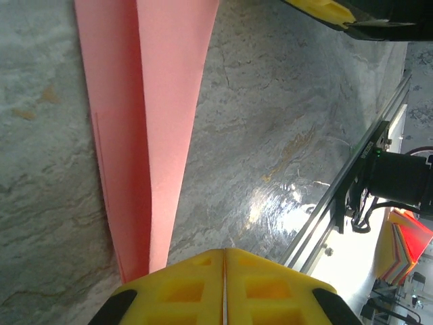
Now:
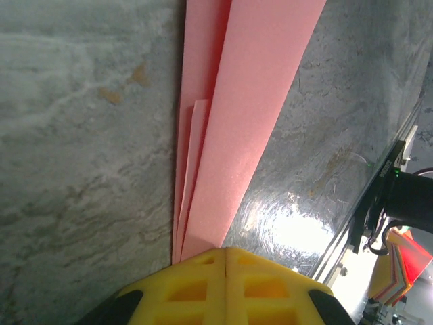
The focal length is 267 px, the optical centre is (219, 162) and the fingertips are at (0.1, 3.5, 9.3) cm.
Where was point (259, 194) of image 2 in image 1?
[199, 182]
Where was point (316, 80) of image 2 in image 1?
[249, 75]
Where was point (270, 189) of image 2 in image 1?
[212, 177]
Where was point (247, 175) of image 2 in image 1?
[179, 167]
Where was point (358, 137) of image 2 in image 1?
[320, 122]
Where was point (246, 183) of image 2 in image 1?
[180, 174]
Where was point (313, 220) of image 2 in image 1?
[276, 203]
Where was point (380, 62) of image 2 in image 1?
[335, 49]
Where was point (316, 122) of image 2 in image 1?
[258, 113]
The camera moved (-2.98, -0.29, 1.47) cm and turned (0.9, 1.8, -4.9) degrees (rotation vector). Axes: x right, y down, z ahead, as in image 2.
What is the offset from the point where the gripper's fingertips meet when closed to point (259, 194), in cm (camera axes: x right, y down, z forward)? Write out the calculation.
Same point in image 1: (199, 182)
Lens distortion: small
Without the rotation = (199, 182) rotated by (-0.9, -1.8, 4.9) degrees = (189, 184)
Parallax in x = 189 − 259 = -70 px
Pixels from centre = 189 − 219 = -30 px
Depth = (focal length × move right − pixels from centre × move ahead) / parallax = (267 × (-2.98) − (-30) × 1.47) / (-70) = (-795.66 − (-44.1)) / (-70) = -751.56 / (-70) = 10.7 cm
Right of the camera = (x − centre x) × depth / focal length = (259 − 219) × 10.7 / 267 = 1.6 cm
Down from the camera = (y − centre y) × depth / focal length = (194 − 162) × 10.7 / 267 = 1.3 cm
Offset = (right, down, depth) − fingertips = (1.6, 1.3, 10.7) − (0.1, 3.5, 9.3) = (1.5, -2.2, 1.4) cm
Is that point where the fingertips would close? no
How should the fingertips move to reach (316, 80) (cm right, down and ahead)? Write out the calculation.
Same point in image 1: (249, 75)
Lens distortion: small
Without the rotation = (249, 75) rotated by (-0.9, -1.8, 4.9) degrees = (247, 82)
Parallax in x = 247 − 316 = -69 px
Pixels from centre = 247 − 219 = 28 px
Depth = (focal length × move right − pixels from centre × move ahead) / parallax = (267 × (-2.98) − 28 × 1.47) / (-69) = (-795.66 − 41.16) / (-69) = -836.82 / (-69) = 12.1 cm
Right of the camera = (x − centre x) × depth / focal length = (316 − 219) × 12.1 / 267 = 4.4 cm
Down from the camera = (y − centre y) × depth / focal length = (80 − 162) × 12.1 / 267 = -3.7 cm
Offset = (right, down, depth) − fingertips = (4.4, -3.7, 12.1) − (0.1, 3.5, 9.3) = (4.3, -7.2, 2.8) cm
Is that point where the fingertips would close? no
